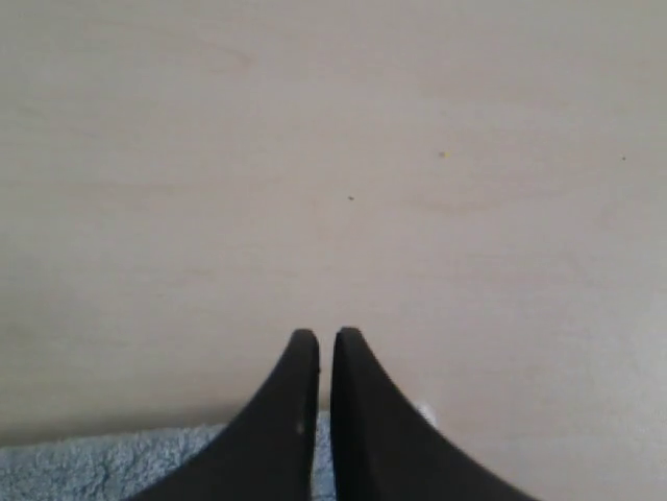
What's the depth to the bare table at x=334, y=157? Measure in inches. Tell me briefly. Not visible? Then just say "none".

Around 6.7 in.

